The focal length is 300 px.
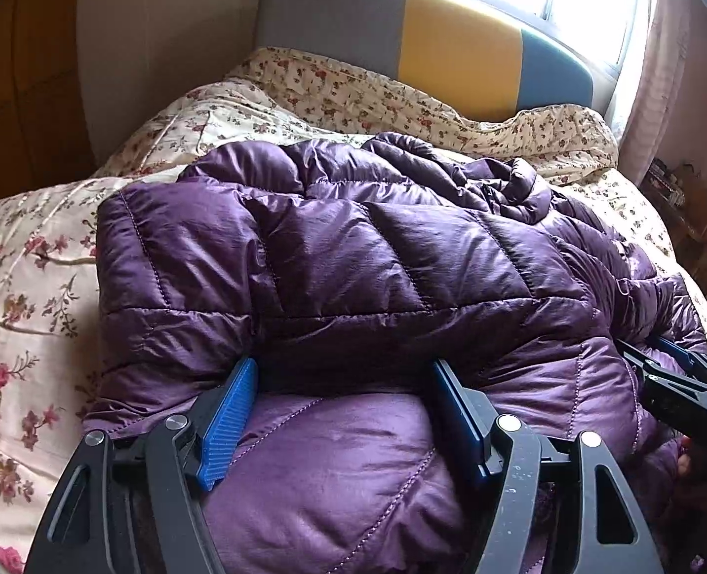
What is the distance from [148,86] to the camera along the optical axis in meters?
0.824

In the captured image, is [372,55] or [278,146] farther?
[372,55]

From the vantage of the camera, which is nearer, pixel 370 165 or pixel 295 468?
pixel 295 468

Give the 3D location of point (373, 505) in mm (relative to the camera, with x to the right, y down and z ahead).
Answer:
(6, 57, 64)

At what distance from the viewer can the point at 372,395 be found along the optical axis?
10.5cm

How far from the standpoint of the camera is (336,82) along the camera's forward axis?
0.633 meters

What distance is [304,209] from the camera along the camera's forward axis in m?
0.119

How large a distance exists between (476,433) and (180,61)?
1.350 metres

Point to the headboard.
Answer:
(457, 47)

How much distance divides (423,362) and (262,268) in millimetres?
70

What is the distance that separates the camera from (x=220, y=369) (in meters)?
0.097

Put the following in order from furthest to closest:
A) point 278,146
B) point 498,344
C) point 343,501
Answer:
1. point 278,146
2. point 498,344
3. point 343,501

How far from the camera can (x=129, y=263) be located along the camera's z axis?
0.296 ft

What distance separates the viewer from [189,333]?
0.298 feet

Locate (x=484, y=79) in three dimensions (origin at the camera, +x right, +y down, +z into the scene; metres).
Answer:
(0.377, -0.586, 0.653)

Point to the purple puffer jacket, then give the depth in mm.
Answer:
(343,263), 108 mm

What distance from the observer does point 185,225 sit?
10.1 centimetres

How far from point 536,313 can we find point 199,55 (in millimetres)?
1291

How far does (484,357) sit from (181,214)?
0.440 ft

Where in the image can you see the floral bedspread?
[13, 274]
